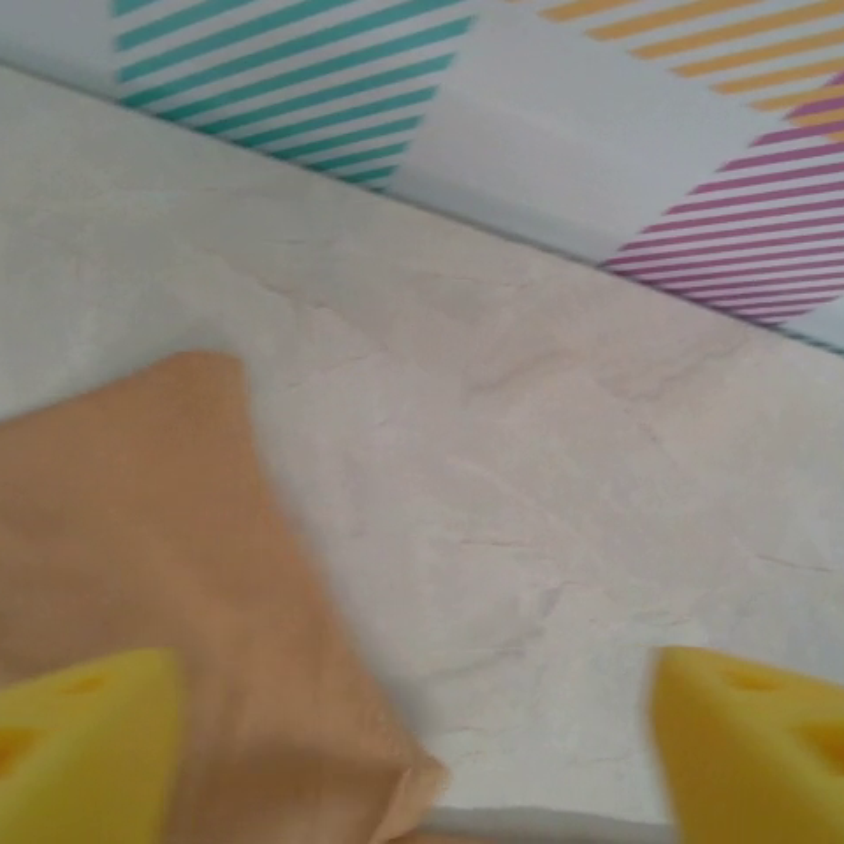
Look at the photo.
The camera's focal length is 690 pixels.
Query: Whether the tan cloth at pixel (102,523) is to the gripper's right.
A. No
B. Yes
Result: A.
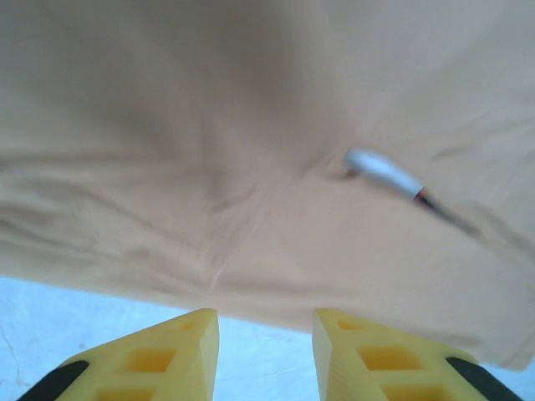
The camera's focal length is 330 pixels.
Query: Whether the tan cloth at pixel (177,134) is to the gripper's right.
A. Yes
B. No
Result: B.
